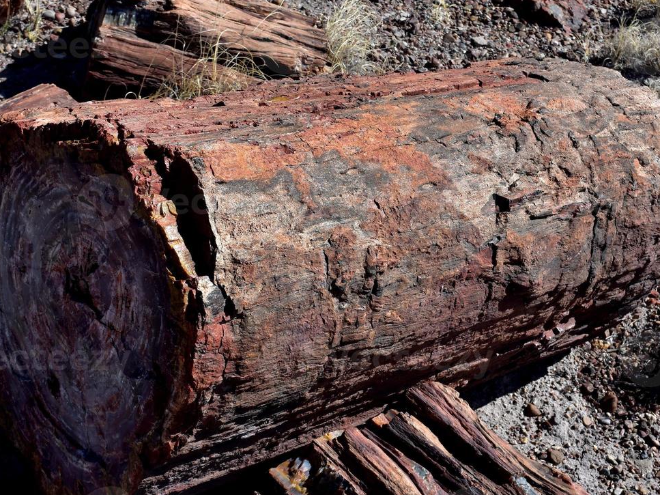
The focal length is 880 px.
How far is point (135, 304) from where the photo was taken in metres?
2.08

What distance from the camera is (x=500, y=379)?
3.35m

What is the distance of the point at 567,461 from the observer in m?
3.12

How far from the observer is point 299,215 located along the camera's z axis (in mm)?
2052

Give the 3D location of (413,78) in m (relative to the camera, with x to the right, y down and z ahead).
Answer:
(0.28, -0.56, 2.92)

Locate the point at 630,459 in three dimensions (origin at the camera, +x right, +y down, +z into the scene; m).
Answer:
(1.07, 0.75, 3.15)

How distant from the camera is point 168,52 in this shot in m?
3.97

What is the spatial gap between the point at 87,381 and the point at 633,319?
2.31m

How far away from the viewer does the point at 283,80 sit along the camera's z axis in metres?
2.99

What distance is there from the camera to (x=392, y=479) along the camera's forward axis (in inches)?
92.9

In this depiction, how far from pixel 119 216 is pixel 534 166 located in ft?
3.83

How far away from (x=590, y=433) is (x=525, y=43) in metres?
2.61

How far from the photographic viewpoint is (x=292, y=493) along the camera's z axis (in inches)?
94.3

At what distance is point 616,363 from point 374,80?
59.9 inches

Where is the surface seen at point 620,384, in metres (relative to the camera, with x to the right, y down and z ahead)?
(1.12, 0.52, 3.41)

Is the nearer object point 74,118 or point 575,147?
point 74,118

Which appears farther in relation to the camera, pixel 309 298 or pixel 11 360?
pixel 11 360

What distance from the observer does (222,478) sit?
8.14 ft

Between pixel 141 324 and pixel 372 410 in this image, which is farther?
pixel 372 410

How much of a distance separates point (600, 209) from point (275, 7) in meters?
2.33

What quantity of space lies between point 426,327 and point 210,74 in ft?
6.72
